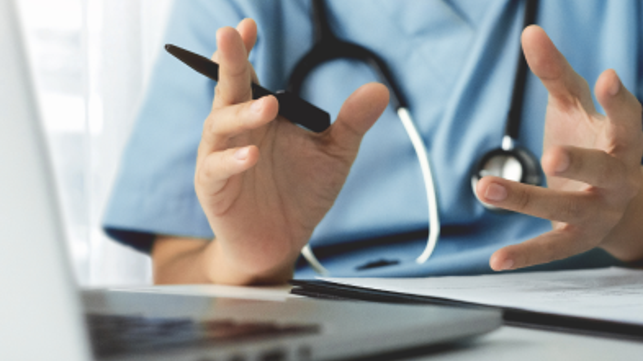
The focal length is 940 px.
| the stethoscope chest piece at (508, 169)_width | 4.7 cm |
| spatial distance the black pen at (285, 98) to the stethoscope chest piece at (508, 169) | 18.5 cm |
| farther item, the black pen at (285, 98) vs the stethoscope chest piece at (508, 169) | the stethoscope chest piece |
